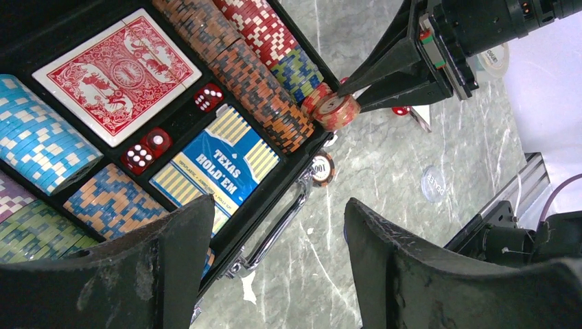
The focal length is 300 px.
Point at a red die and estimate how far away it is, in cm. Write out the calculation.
Position in the image: (208, 96)
Endpoints: (198, 106), (219, 87)
Apparent span = sqrt((219 - 198)**2 + (106 - 87)**2) = 28 px
True span ~ 2.4 cm
Distance from the camera = focal length * true span / apparent span = 300 * 2.4 / 28 = 25.7 cm
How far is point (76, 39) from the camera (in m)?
0.200
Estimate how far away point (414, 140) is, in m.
0.413
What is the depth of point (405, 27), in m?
0.243
